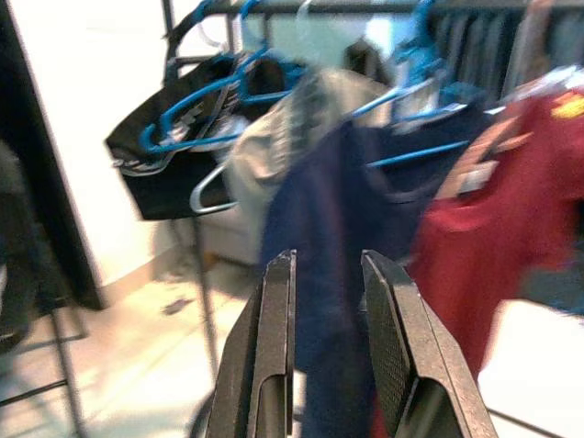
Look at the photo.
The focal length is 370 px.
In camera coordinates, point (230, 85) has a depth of 19.8 inches.
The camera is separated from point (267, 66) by 20.5 inches.
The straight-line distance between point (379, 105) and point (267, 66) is 8.9 inches.
